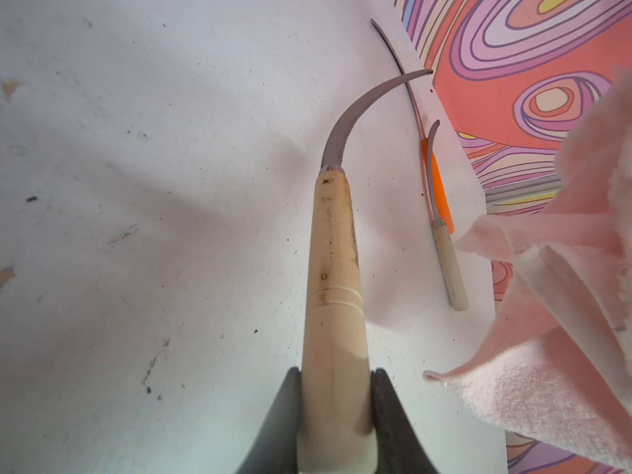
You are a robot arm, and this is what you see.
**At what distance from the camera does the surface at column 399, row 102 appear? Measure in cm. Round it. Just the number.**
36

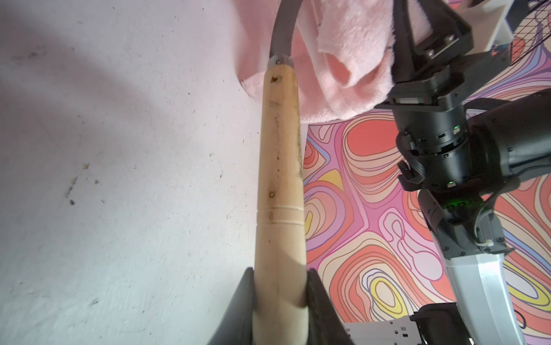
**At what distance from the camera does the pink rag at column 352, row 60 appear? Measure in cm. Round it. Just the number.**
15

